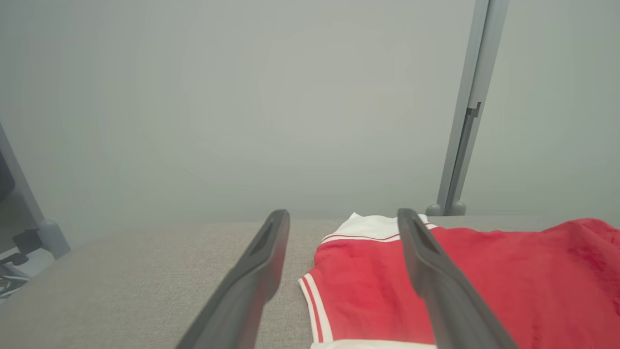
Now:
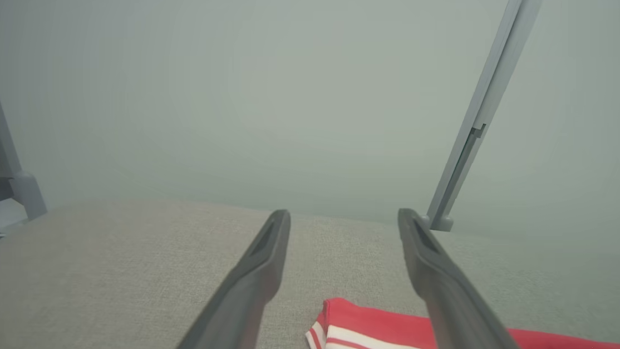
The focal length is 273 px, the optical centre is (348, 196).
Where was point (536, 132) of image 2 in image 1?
[536, 101]
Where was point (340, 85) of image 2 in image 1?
[327, 89]
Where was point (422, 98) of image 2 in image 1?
[410, 87]
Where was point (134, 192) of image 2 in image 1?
[151, 224]
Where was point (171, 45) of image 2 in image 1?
[162, 80]
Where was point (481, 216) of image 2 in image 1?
[494, 196]
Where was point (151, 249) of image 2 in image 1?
[161, 272]
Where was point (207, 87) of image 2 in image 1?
[201, 114]
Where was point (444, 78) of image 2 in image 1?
[429, 63]
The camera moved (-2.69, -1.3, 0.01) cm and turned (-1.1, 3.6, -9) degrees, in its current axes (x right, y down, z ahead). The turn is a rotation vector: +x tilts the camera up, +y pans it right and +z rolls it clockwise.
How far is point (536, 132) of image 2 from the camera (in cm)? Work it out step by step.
In image 1: (536, 101)
Lens distortion: small
Corrected for the turn = (536, 101) rotated by (1.1, -3.6, 9) degrees = (525, 127)
Parallax in x = 525 - 536 = -11 px
Pixels from centre = 525 - 348 = 177 px
Depth = (focal length * move right - pixels from centre * move ahead) / parallax = (273 * (-2.69) - 177 * 0.01) / (-11) = (-734.37 - 1.77) / (-11) = -736.14 / (-11) = 66.9 cm
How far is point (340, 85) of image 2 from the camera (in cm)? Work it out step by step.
In image 1: (327, 89)
Lens distortion: small
Corrected for the turn = (327, 89) rotated by (1.1, -3.6, 9) degrees = (327, 79)
Parallax in x = 327 - 340 = -13 px
Pixels from centre = 327 - 348 = -21 px
Depth = (focal length * move right - pixels from centre * move ahead) / parallax = (273 * (-2.69) - (-21) * 0.01) / (-13) = (-734.37 - (-0.21)) / (-13) = -734.16 / (-13) = 56.5 cm
